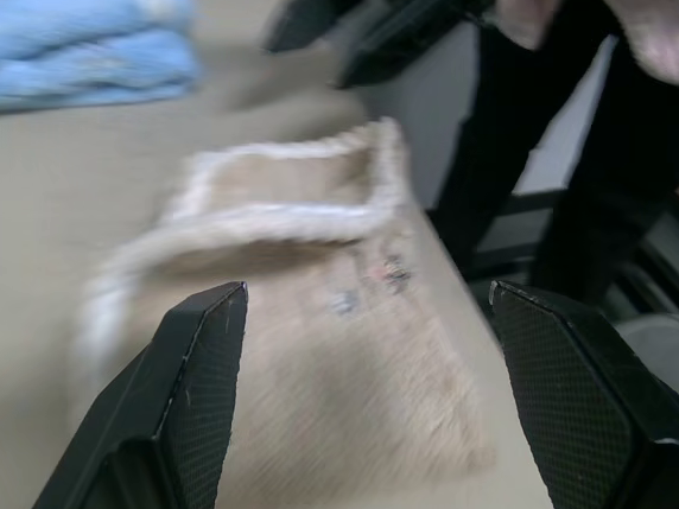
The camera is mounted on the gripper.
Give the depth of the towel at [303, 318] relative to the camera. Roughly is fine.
20 cm.
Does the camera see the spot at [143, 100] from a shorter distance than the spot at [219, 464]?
Nope.
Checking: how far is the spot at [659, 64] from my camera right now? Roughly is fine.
49 cm.
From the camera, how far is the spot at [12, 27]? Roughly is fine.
27 cm.
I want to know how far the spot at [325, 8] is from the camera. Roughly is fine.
26 cm.
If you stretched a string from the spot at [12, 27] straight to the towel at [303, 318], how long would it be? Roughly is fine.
25 cm.
